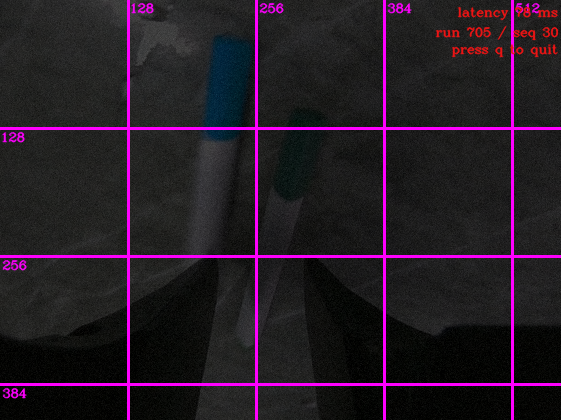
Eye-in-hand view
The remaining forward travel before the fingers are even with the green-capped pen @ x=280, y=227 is 0.7 centimeters.
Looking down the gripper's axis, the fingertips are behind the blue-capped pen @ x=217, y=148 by 1.6 centimeters.
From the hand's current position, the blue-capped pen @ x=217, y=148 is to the left.
